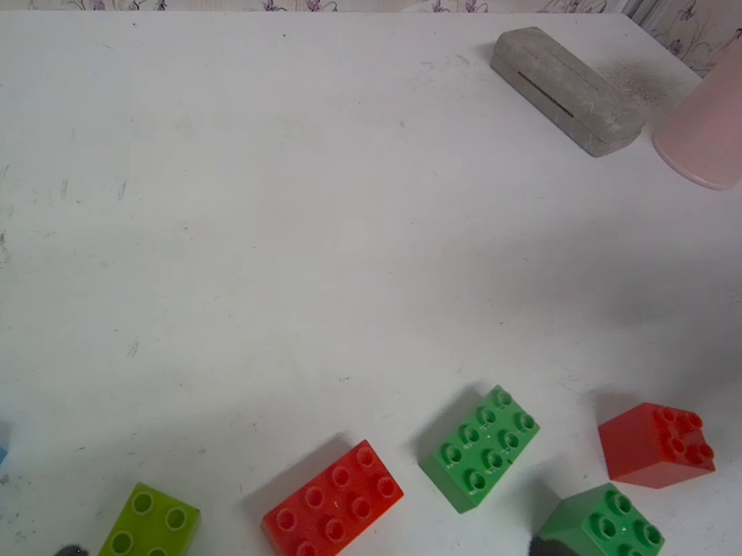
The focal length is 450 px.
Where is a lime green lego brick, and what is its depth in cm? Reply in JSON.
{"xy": [142, 555], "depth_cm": 18.5}
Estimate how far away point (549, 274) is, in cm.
34.4
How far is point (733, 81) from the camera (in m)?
0.402
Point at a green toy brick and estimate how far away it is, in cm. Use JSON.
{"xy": [473, 458], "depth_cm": 23.5}
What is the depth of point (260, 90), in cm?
39.8
